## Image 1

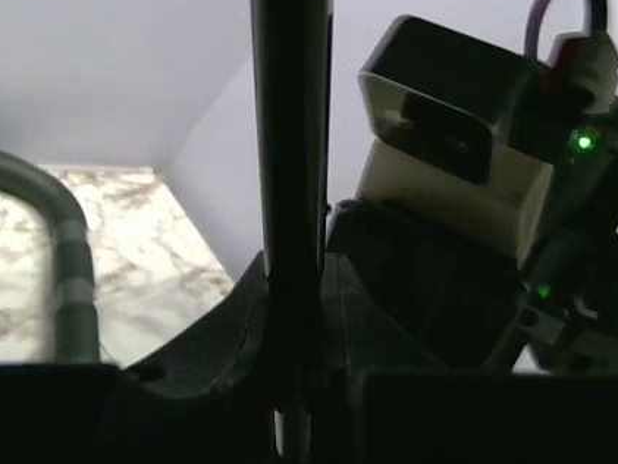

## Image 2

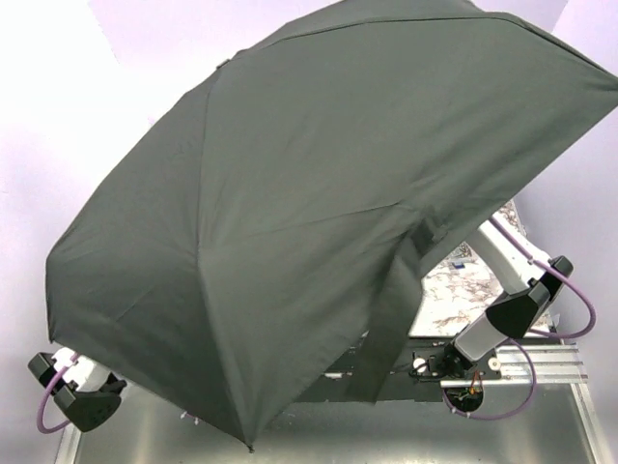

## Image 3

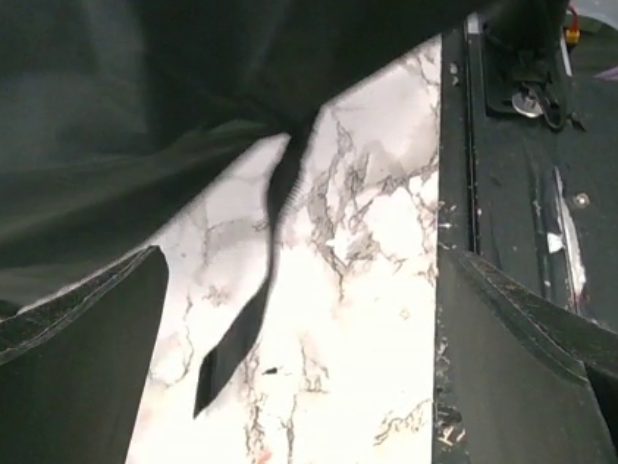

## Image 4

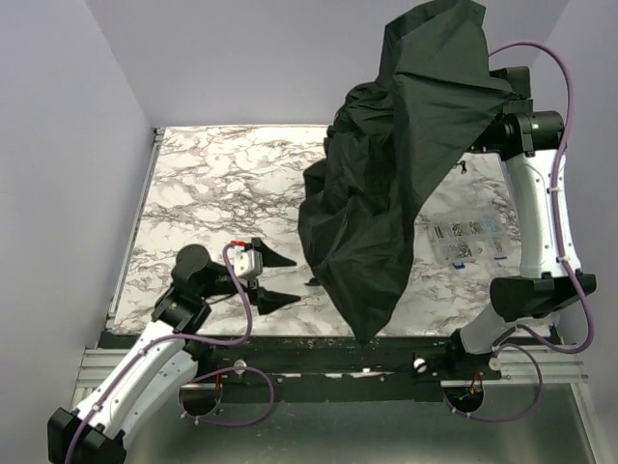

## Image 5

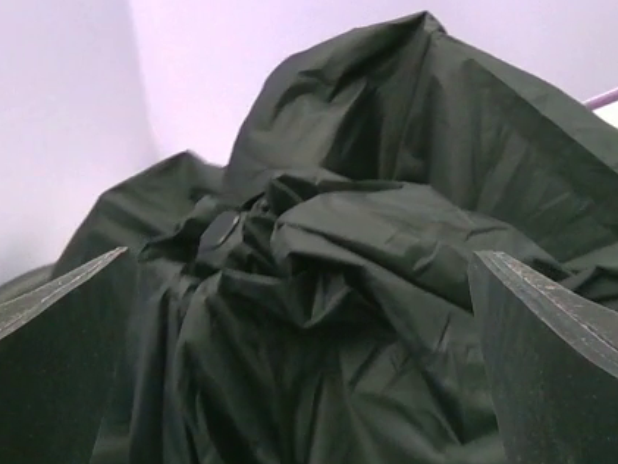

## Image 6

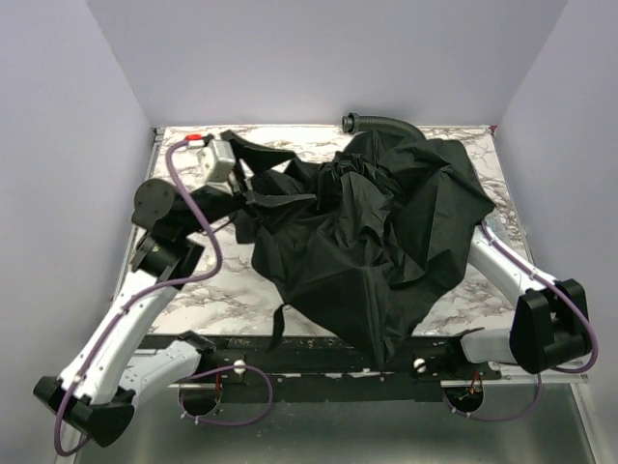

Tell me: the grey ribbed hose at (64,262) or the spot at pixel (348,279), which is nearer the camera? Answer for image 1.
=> The spot at pixel (348,279).
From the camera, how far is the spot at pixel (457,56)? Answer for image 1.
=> 5.9 in.
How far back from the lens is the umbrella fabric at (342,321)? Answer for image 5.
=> 9.3 in.
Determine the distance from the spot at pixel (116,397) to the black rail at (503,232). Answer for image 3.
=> 13.2 in.
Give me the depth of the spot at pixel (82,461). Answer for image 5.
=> 4.9 in.
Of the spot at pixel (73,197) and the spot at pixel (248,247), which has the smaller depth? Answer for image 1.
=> The spot at pixel (73,197).
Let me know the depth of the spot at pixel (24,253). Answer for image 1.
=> 28.5 in.
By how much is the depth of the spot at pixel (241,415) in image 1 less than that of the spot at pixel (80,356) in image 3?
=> 0.9 in.
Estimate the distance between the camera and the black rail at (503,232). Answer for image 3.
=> 15.8 in.
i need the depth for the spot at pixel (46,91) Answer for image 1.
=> 30.0 in.
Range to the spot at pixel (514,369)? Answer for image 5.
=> 4.8 in.
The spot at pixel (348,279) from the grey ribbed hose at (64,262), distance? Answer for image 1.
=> 26.0 in.
